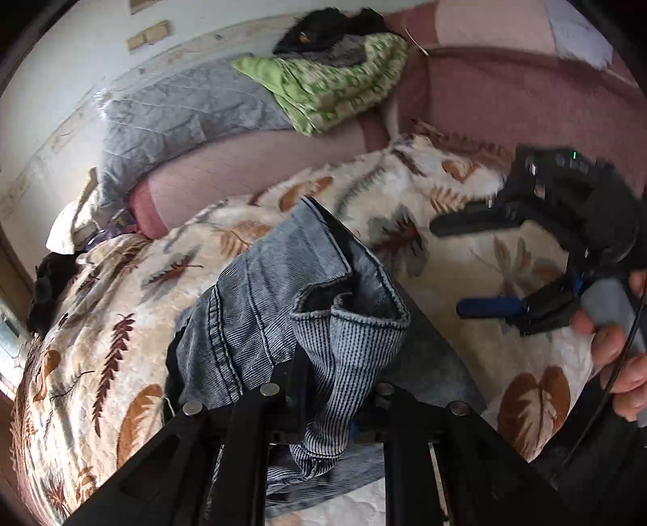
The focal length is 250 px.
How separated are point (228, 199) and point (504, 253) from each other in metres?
0.601

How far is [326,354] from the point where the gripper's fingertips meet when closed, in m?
0.043

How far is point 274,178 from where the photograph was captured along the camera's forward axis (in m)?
0.618

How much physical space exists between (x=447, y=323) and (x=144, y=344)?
1.250 feet

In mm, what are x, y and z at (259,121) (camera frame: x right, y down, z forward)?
(-159, -398, 526)

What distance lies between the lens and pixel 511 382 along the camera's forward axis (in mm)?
152

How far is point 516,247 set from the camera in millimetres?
261

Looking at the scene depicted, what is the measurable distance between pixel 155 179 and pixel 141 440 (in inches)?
24.50

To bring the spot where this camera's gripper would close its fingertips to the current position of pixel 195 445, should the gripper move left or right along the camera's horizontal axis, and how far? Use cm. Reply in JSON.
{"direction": "left", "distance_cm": 3.6}

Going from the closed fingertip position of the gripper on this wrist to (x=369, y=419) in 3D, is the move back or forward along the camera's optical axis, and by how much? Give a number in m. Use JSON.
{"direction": "back", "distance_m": 0.057}

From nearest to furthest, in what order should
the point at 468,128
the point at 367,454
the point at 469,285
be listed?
1. the point at 367,454
2. the point at 469,285
3. the point at 468,128

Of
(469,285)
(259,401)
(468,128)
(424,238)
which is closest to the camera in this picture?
(259,401)

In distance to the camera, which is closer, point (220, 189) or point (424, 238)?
point (424, 238)

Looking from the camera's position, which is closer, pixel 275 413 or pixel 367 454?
pixel 275 413

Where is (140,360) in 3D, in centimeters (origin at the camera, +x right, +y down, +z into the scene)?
(-24.5, 11.1, 25.6)

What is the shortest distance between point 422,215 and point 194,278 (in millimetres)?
376

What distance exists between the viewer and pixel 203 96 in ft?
1.519

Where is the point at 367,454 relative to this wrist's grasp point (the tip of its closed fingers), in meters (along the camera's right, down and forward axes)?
(0.031, 0.087, 0.008)

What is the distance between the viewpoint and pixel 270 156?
1.926 ft

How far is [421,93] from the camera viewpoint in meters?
0.590

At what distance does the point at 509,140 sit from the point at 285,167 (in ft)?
1.986

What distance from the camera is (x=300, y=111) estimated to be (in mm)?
505

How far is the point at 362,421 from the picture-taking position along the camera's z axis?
0.073m

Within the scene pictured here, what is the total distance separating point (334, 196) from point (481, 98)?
1.715 ft

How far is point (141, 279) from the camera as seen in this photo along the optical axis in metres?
0.409

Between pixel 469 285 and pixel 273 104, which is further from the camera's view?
pixel 273 104

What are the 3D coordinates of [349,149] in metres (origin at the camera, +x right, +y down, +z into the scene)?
(0.078, -0.370, 0.641)
